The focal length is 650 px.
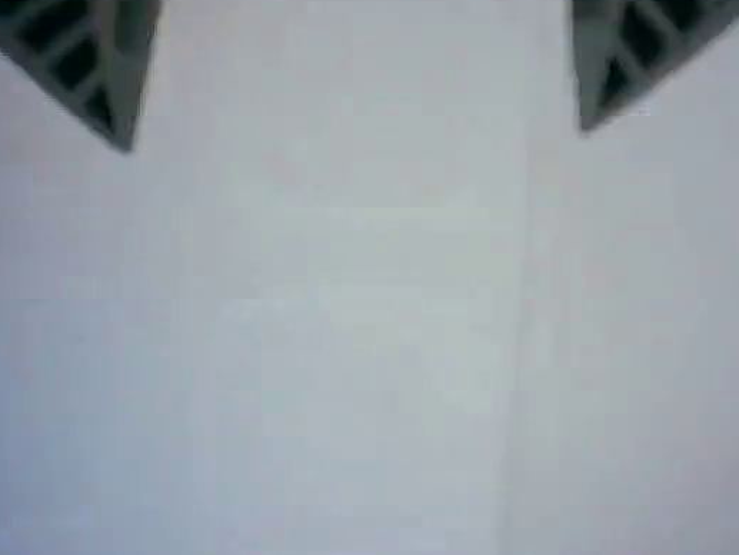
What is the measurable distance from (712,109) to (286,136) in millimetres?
172

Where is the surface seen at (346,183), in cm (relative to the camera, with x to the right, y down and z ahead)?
(-0.9, -3.9, 26.7)

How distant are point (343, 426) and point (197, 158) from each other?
12.9 cm

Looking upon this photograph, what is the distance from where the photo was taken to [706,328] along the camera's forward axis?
0.279 m

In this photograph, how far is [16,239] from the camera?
10.56 inches

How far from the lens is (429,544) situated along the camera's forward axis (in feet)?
0.948

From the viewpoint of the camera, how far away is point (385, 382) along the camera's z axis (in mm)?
279

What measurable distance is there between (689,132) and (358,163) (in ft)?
0.440

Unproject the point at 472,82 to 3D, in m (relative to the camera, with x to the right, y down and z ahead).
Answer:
(0.042, -0.079, 0.263)

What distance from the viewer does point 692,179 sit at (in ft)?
0.887

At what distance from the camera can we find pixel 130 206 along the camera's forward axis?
26.7cm

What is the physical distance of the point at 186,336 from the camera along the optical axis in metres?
0.275

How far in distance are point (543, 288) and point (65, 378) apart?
20.7cm

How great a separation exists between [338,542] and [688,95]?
9.31 inches

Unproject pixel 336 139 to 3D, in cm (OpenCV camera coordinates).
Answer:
(-1.4, -5.7, 26.5)

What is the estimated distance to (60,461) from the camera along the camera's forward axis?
0.282 m

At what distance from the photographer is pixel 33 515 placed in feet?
0.933

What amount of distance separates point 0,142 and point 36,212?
0.106ft
